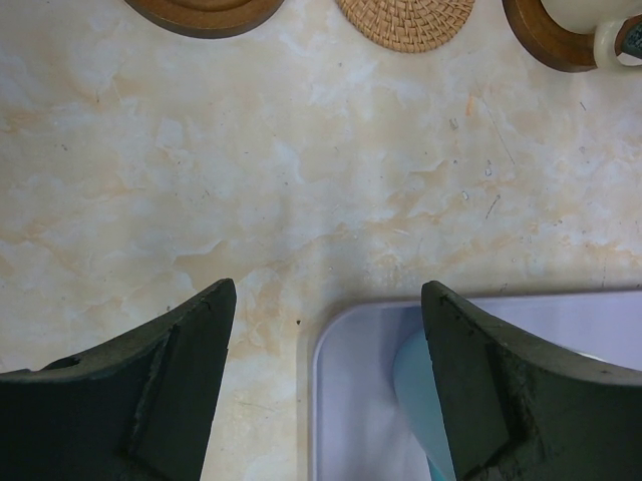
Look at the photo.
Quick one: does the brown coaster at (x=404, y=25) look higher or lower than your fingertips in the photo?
Higher

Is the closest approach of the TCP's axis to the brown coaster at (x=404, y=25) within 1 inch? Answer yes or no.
No

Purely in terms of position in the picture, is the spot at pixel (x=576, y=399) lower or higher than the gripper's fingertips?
Lower

